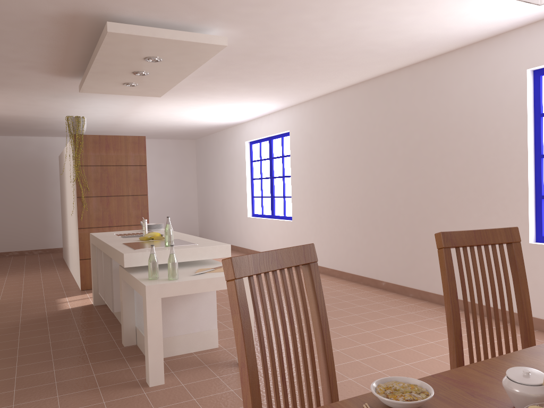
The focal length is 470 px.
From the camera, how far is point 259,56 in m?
4.49

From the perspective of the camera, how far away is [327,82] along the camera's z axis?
5.72 m

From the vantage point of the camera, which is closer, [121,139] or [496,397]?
[496,397]

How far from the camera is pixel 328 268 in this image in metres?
6.58

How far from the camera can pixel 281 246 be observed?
7803 mm

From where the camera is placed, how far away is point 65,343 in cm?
391

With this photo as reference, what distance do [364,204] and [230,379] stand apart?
3314mm

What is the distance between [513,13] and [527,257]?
195 centimetres

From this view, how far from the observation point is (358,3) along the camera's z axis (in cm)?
329

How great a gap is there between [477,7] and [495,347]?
2.50m

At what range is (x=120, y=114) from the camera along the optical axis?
7540 mm

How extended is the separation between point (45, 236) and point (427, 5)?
9.25 metres

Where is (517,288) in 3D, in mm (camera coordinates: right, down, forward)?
(876, 300, 1679)

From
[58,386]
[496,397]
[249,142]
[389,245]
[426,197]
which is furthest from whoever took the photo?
[249,142]

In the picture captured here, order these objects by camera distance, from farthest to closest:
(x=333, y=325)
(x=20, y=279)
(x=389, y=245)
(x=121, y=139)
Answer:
(x=20, y=279) → (x=121, y=139) → (x=389, y=245) → (x=333, y=325)

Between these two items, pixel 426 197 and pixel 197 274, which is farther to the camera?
pixel 426 197

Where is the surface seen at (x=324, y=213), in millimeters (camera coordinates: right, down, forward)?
(737, 138, 6634)

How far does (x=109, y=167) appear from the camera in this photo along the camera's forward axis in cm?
618

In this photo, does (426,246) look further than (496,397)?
Yes

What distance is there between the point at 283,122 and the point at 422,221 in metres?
3.29

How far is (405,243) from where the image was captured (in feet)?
17.1

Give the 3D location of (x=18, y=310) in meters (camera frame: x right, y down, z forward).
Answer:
(-2.75, 1.15, 5.10)

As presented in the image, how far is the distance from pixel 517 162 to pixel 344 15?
192 cm
